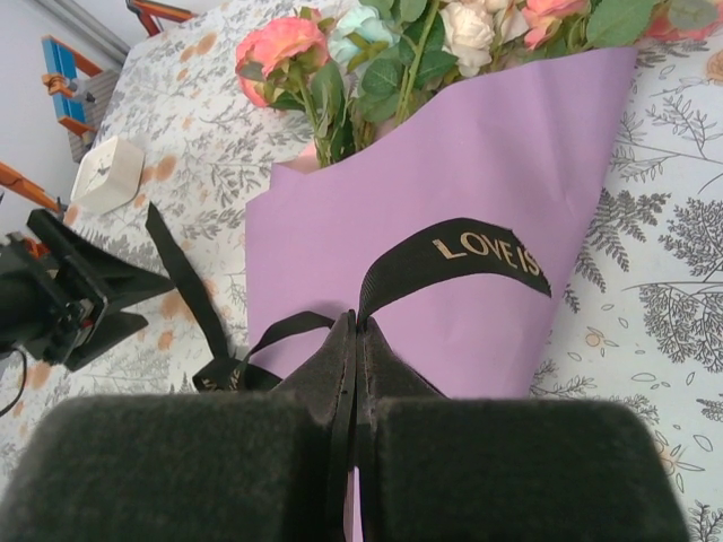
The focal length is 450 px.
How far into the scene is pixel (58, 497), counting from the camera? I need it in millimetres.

Roughly 30 mm.

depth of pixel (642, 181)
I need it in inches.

Looks like 10.9 in.

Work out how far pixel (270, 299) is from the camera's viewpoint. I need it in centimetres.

It's about 35.4 cm away.

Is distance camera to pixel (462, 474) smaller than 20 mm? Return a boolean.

False

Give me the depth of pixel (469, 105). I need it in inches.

Its depth is about 10.9 in.

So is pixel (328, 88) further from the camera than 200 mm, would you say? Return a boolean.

True

